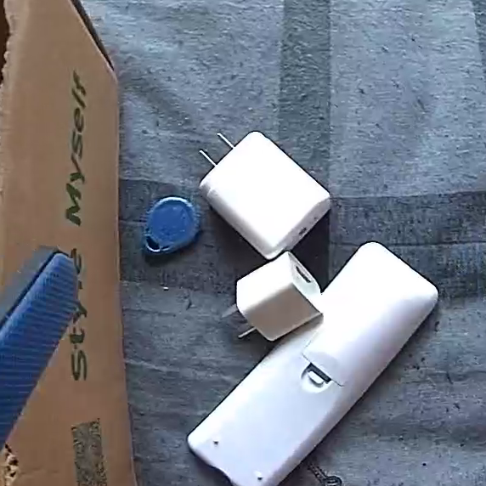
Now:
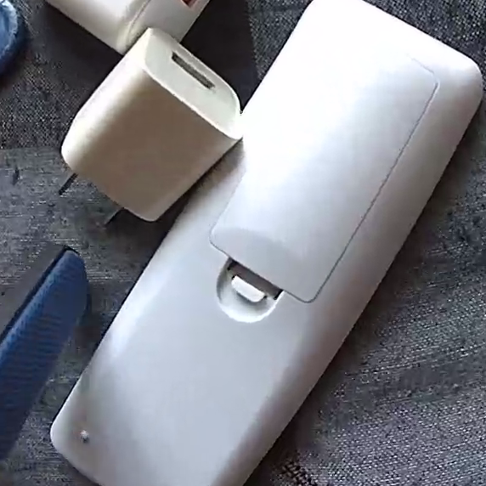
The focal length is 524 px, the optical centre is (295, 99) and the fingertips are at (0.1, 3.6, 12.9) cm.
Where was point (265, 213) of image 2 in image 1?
[331, 346]
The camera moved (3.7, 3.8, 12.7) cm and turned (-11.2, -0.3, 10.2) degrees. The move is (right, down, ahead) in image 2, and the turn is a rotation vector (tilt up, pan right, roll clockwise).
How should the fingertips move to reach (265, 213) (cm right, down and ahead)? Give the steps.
Same point in image 1: (331, 346)
Lens distortion: too large to triangulate
Estimated depth ≈ 10.1 cm
Right of the camera = (x - centre x) · depth / focal length = (265 - 295) · 10.1 / 524 = -0.6 cm
Down from the camera = (y - centre y) · depth / focal length = (213 - 99) · 10.1 / 524 = 2.2 cm
From the fingertips = (right, down, depth) - fingertips = (-0.6, 2.2, 10.1) - (0.1, 3.6, 12.9) = (-0.7, -1.4, -2.8) cm
Is that point where the fingertips would close? no
